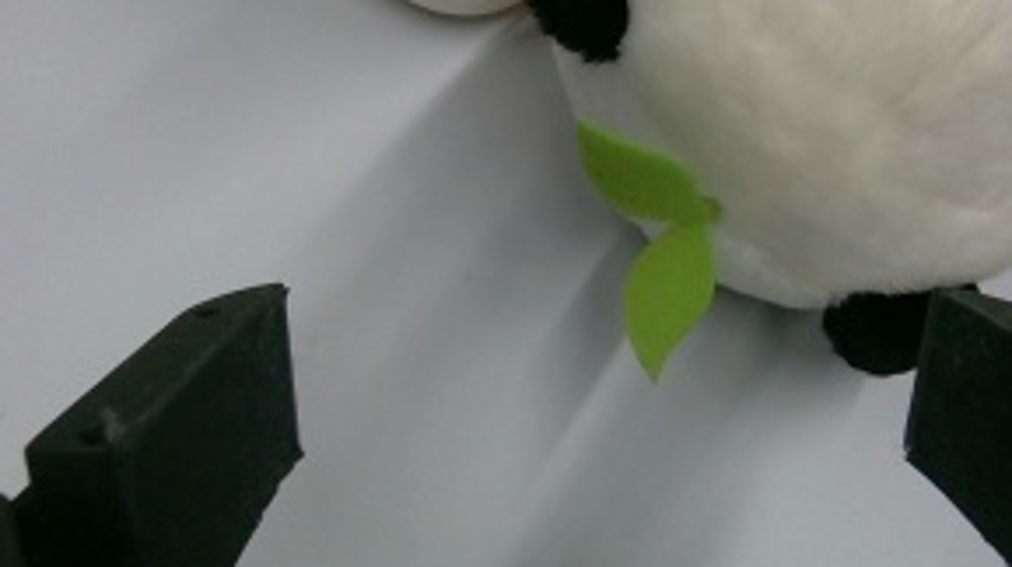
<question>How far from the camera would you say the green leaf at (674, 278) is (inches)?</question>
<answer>~6.2in</answer>
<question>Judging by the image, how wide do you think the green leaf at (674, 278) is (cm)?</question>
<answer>~1.7cm</answer>
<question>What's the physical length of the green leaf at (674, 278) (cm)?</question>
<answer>~2.8cm</answer>
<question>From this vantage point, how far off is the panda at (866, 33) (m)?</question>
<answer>~0.128m</answer>
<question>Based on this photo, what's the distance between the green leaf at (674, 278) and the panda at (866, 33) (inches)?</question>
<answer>~2.3in</answer>
